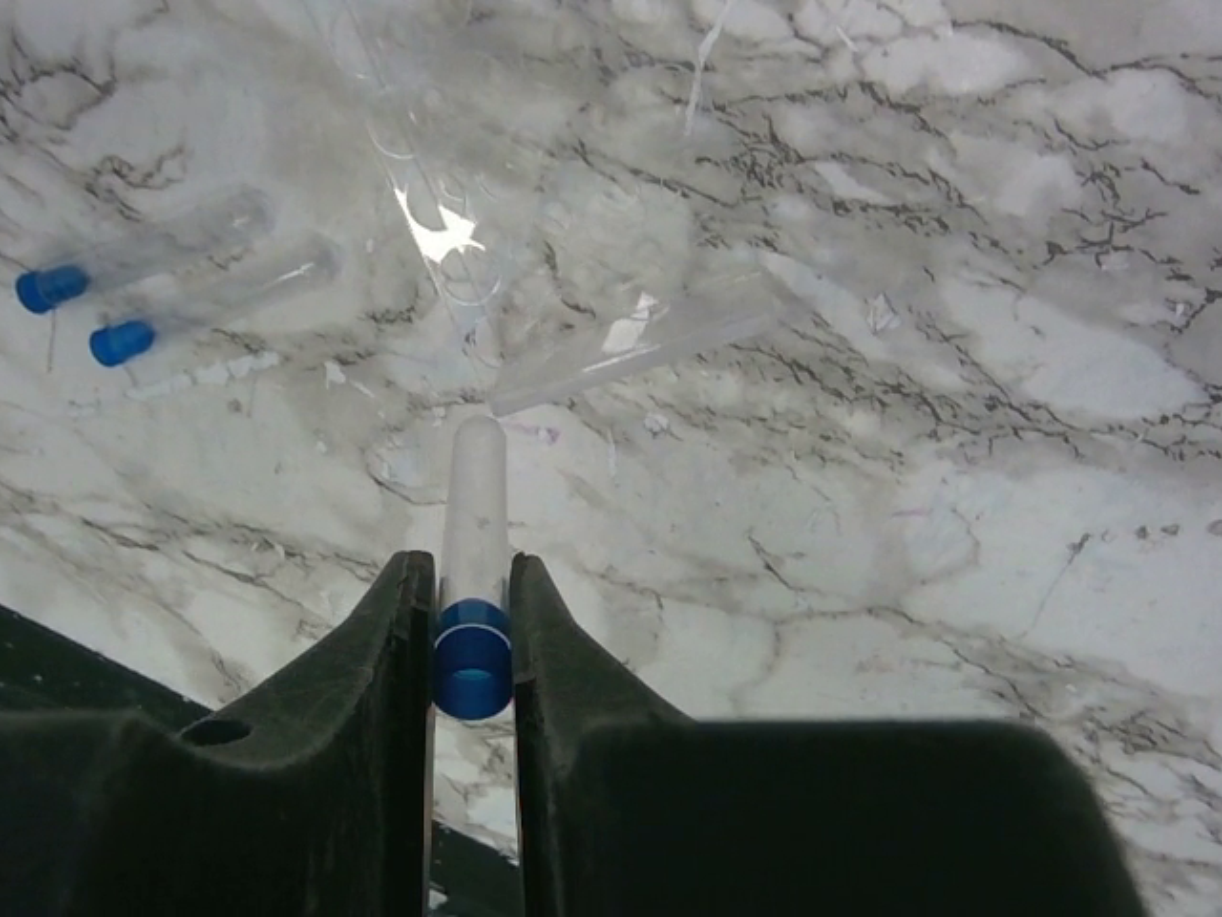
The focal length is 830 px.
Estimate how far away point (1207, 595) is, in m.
0.25
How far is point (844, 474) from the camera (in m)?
0.25
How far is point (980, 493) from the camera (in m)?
0.24
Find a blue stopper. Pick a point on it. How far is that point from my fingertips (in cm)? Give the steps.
Where the fingertips would meet: pixel (476, 568), depth ~ 14.9 cm
Blue stopper: pixel (126, 339), depth ~ 25.6 cm
Ahead = object depth - fingertip depth = 25.6 - 14.9 = 10.7 cm
Right of the fingertips ~ -11.2 cm
Down from the fingertips ~ -5.7 cm
Straight-line distance = sqrt(ahead**2 + right**2 + down**2) = sqrt(10.7**2 + (-11.2)**2 + (-5.7)**2) = 16.5 cm
